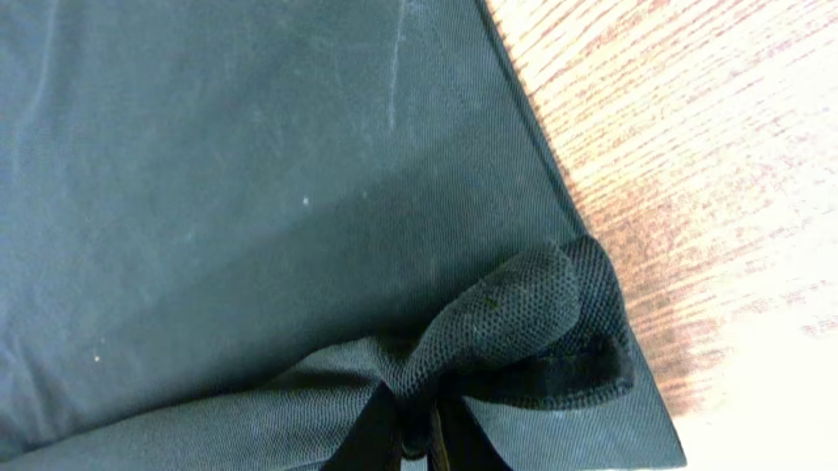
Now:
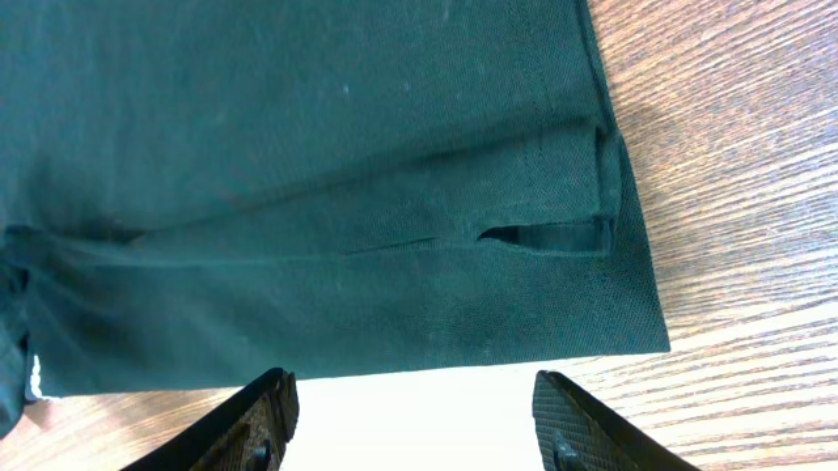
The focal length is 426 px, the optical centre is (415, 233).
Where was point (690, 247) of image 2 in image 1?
[679, 342]
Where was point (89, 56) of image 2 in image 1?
[62, 183]
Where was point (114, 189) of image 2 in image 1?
[96, 308]
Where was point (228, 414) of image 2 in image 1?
on the gripper
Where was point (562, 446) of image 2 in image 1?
on the gripper
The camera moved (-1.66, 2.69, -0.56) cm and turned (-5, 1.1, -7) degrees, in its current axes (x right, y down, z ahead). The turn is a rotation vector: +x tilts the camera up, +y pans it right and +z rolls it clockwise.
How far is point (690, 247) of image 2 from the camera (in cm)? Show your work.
Match in image 1: (679, 342)
Lens distortion: small
Without the rotation = (679, 342) rotated by (5, -1.1, 7) degrees = (650, 332)
Parallax in y = 332 − 247 = 85 px
Pixels from centre = 332 − 233 = 99 px
Depth = (focal length × move down − pixels from centre × move ahead) / parallax = (426 × 2.69 − 99 × (-0.56)) / 85 = (1145.94 − (-55.44)) / 85 = 1201.38 / 85 = 14.1 cm
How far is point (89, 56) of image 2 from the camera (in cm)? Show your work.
Match in image 1: (62, 183)
Lens distortion: small
Without the rotation = (62, 183) rotated by (5, -1.1, 7) degrees = (53, 99)
Parallax in y = 99 − 56 = 43 px
Pixels from centre = 99 − 233 = -134 px
Depth = (focal length × move down − pixels from centre × move ahead) / parallax = (426 × 2.69 − (-134) × (-0.56)) / 43 = (1145.94 − 75.04) / 43 = 1070.9 / 43 = 24.9 cm
